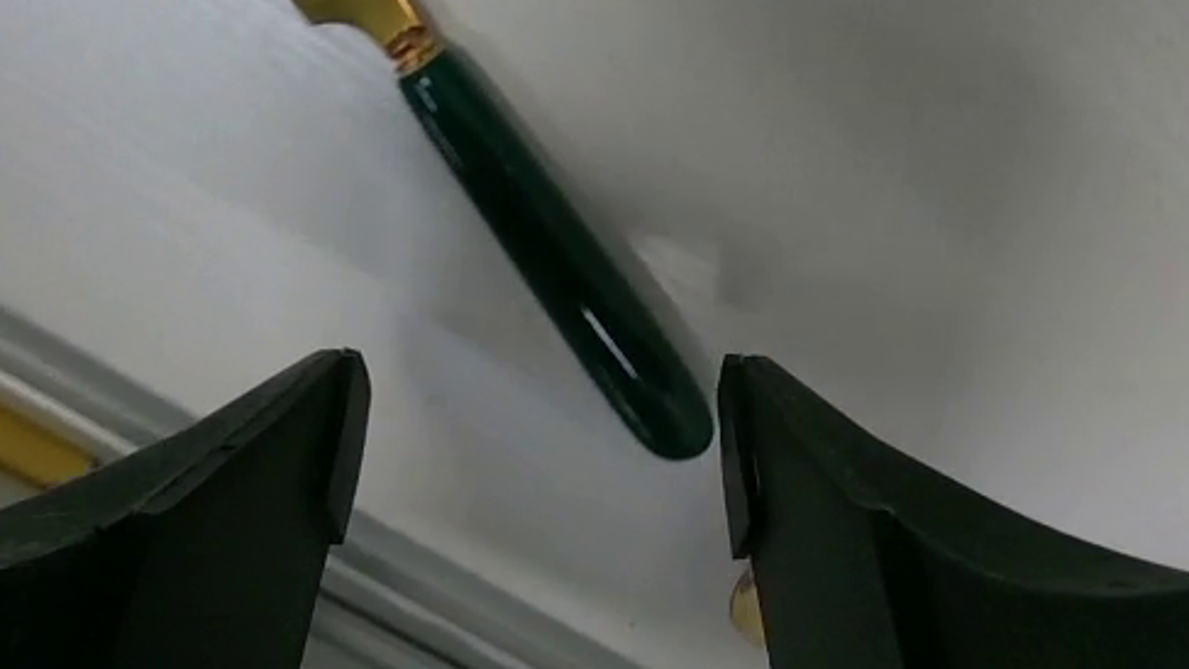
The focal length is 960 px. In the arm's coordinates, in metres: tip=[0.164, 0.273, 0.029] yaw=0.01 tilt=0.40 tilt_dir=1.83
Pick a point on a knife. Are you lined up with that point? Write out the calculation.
Knife: pixel (550, 264)
Spot straight below the gripper: (548, 336)
Offset right in the picture ≈ 0.000 m
Offset up in the picture ≈ 0.014 m
Picture right, in the arm's axes = (cos(yaw), sin(yaw)) = (cos(0.01), sin(0.01)) = (1.000, 0.010)
Picture up, in the arm's axes = (-sin(yaw), cos(yaw)) = (-0.010, 1.000)
Move = offset right * picture right + offset up * picture up = 0.000 * (1.000, 0.010) + 0.014 * (-0.010, 1.000) = (0.000, 0.014) m
Goal = tip + move = (0.164, 0.273) + (0.000, 0.014) = (0.164, 0.287) m
Length of the move = sqrt(0.000^2 + 0.014^2) = 0.014 m
Lined up (within 0.02 m)? 0.014 < 0.02, so yes
